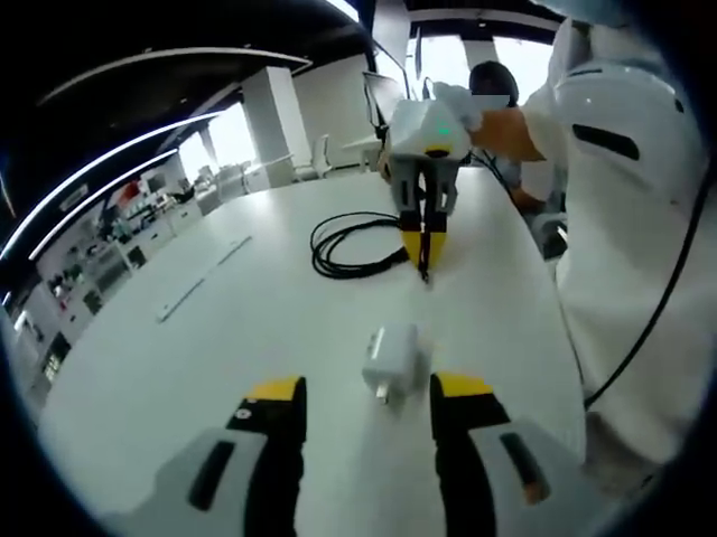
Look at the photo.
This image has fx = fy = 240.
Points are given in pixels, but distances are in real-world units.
Operator: Let me check the distance from the spot at column 463, row 327 to the spot at column 320, row 464.
Robot: approx 17.3 cm
Operator: Do you think the spot at column 429, row 185 or the spot at column 537, row 312 is closer to the camera?
Robot: That would be the spot at column 537, row 312.
Operator: Can you estimate how far the spot at column 384, row 86 is from the spot at column 429, row 185?
Robot: Close to 82.2 cm.
Operator: Give me the range from the camera to the spot at column 384, row 86.
Robot: Roughly 75.7 cm.
